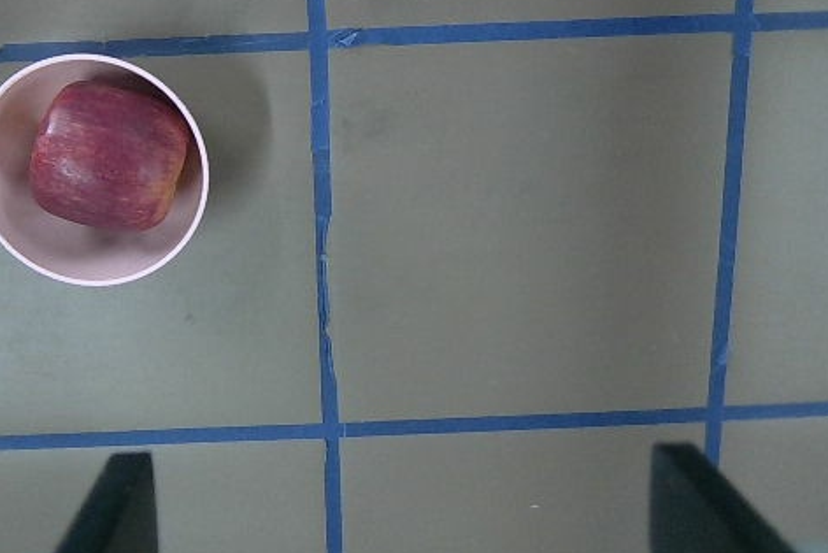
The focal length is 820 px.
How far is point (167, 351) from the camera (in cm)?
48.7
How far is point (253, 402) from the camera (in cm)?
49.4
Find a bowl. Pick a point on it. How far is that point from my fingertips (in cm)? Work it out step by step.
Where the fingertips would meet: at (397, 466), depth ~ 16.0 cm
Bowl: at (74, 253), depth ~ 43.3 cm
Ahead = object depth - fingertip depth = 43.3 - 16.0 = 27.3 cm
Right of the fingertips ~ -15.1 cm
Down from the fingertips ~ -1.5 cm
Distance = sqrt(ahead**2 + right**2 + down**2) = sqrt(27.3**2 + (-15.1)**2 + (-1.5)**2) = 31.2 cm
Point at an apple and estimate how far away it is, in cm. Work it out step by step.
Pixel: (113, 144)
Edge pixels: (37, 136), (177, 178)
Size in pixels = sqrt((177 - 37)**2 + (178 - 136)**2) = 146 px
True size ~ 7.0 cm
Depth = focal length * true size / size in pixels = 820 * 7.0 / 146 = 39.3 cm
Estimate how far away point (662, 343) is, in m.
0.487
